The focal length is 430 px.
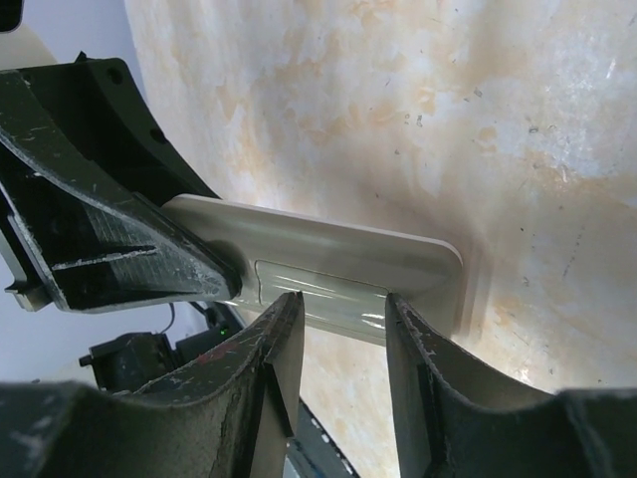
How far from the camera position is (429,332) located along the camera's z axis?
0.336 ft

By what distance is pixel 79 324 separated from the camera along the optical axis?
732mm

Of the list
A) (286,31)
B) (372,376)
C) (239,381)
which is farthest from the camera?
(372,376)

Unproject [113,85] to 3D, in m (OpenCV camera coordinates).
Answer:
(-0.093, -0.070, 0.204)

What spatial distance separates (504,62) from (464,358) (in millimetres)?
84

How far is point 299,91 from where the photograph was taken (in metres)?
0.226

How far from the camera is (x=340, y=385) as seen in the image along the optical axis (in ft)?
0.962

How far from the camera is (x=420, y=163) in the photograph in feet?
0.525

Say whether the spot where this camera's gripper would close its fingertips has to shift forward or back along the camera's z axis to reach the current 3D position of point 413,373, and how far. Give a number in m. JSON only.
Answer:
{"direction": "back", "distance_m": 0.060}

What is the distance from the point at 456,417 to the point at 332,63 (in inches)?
6.74

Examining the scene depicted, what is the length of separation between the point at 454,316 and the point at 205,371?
0.099 meters

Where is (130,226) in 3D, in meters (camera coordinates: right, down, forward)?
(-0.074, -0.005, 0.177)

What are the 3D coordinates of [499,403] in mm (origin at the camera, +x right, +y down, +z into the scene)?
(26, 24, 60)

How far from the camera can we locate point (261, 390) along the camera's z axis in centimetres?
8.6

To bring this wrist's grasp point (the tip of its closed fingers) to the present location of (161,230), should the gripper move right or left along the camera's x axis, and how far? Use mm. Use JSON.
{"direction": "left", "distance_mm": 69}

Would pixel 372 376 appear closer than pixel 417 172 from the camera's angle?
No

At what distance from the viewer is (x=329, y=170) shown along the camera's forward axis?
0.222 metres

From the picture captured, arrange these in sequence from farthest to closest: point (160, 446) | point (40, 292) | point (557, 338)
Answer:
point (40, 292) → point (557, 338) → point (160, 446)

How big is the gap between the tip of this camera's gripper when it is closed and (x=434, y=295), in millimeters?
32

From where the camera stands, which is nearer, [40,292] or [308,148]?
[40,292]

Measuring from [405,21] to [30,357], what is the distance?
2.582ft

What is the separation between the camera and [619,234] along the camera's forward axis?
102mm

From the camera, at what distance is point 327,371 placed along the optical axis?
1.003 ft

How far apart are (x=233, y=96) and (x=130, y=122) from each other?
0.123 metres

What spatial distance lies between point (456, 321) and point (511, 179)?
0.189ft

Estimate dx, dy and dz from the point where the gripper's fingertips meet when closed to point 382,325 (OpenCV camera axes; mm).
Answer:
(16, 10, 9)

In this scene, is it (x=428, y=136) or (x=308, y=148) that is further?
(x=308, y=148)
